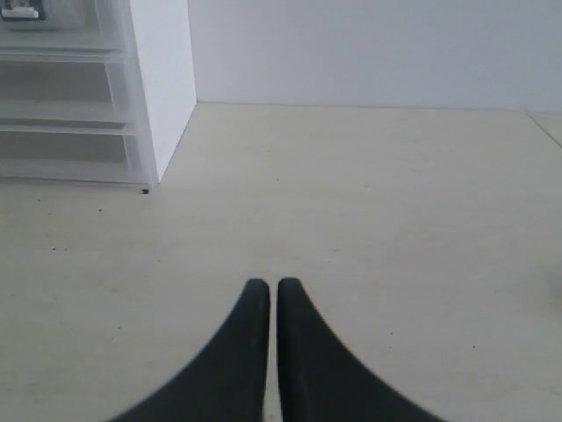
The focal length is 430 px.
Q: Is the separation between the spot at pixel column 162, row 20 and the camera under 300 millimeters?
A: no
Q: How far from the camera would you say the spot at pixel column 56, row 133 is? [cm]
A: That's 45.2 centimeters.
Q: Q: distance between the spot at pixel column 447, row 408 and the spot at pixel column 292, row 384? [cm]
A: Straight line: 25.6 centimeters.
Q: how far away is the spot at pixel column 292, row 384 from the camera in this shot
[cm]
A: The camera is 7.4 centimeters from the spot at pixel column 292, row 384.
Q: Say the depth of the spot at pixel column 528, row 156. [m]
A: Approximately 0.562 meters.
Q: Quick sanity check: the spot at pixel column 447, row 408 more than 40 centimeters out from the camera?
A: no
